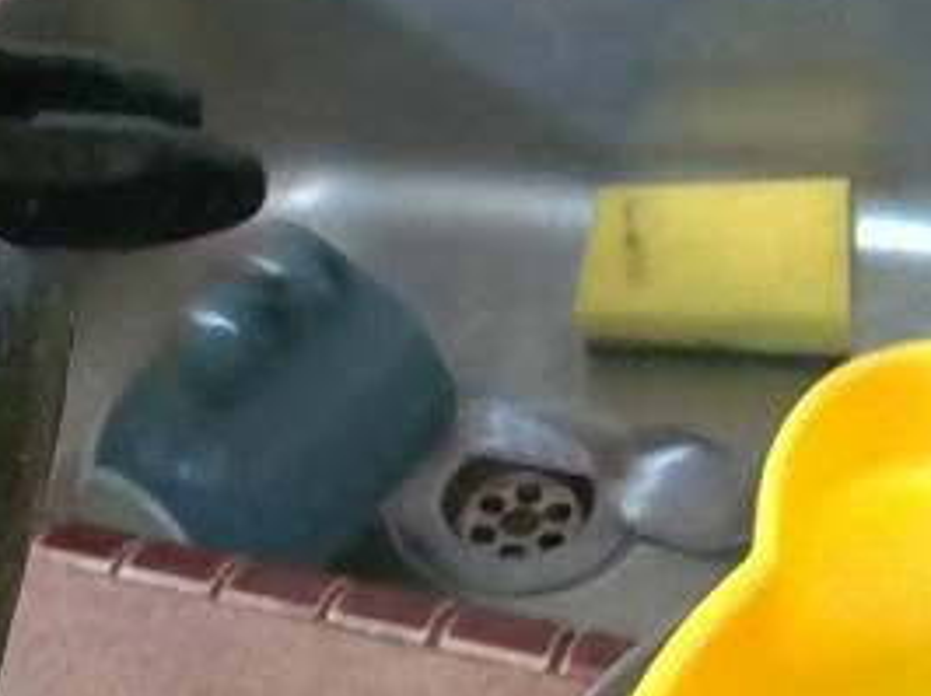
Operator: Tell me the actual length of the soft yellow sponge at column 726, row 264. Reply in plain English.
Robot: Looks like 0.093m.
